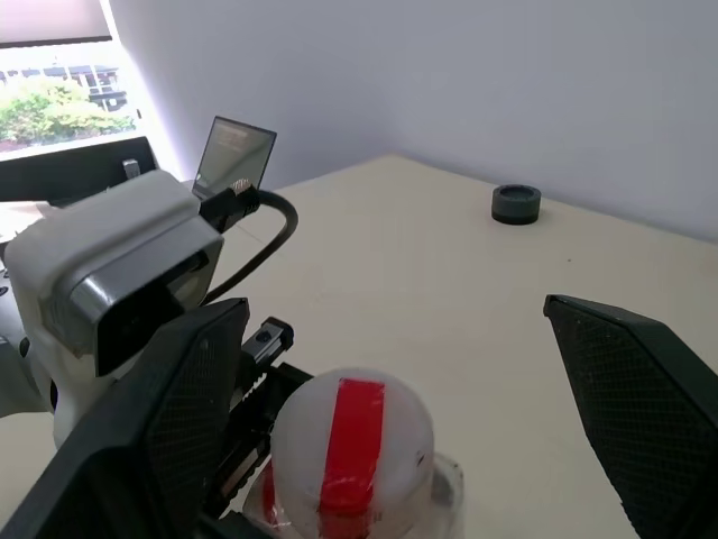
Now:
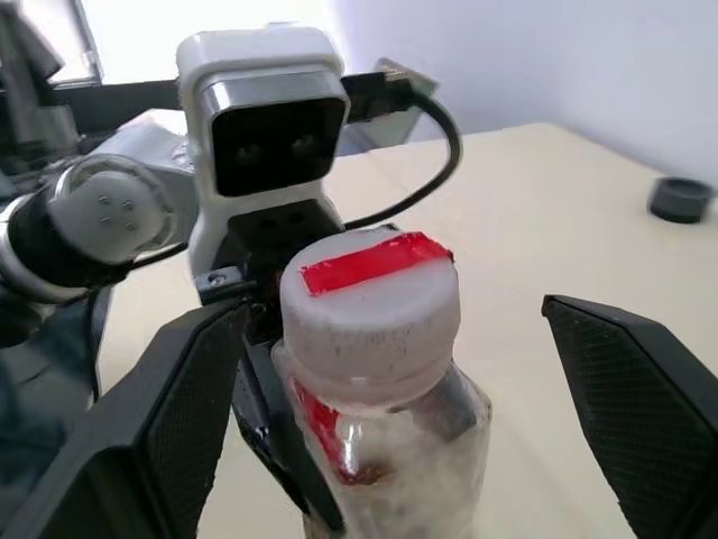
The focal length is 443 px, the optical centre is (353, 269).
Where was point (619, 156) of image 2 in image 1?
[455, 175]
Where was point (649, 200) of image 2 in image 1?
[492, 209]
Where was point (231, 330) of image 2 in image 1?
on the gripper
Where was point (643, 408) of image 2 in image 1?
on the gripper
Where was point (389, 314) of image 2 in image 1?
moved
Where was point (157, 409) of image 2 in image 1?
on the gripper
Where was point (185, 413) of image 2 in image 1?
on the gripper
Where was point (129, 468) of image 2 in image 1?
on the gripper
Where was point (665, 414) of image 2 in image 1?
on the gripper
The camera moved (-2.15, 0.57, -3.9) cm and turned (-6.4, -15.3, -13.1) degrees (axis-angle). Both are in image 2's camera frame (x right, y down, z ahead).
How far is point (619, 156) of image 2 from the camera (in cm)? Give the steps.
Same point in image 1: (455, 175)
Lens distortion: small
With the camera's turn undone = (455, 175) rotated by (6.4, 15.3, 13.1) degrees = (624, 152)
Disparity in x = 624 − 619 = 5 px, too small to triangulate
Depth ≈ 68.5 cm
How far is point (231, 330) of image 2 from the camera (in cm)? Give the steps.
Same point in image 1: it moves with the camera, so can't triangulate
Depth ≈ 8.7 cm
